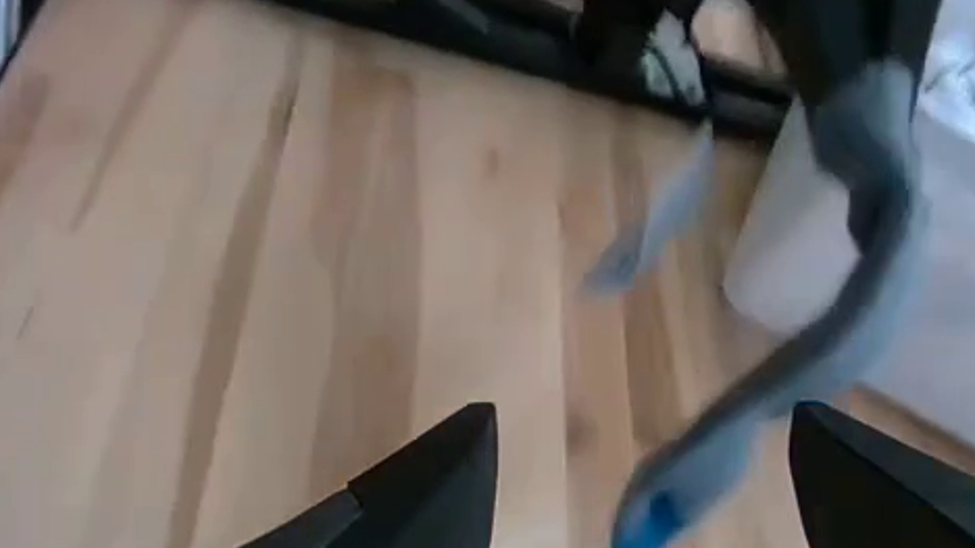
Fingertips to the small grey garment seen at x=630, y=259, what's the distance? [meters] 0.368
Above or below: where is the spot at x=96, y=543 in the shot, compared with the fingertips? below
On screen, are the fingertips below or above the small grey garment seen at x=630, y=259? below
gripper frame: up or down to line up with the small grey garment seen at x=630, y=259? down
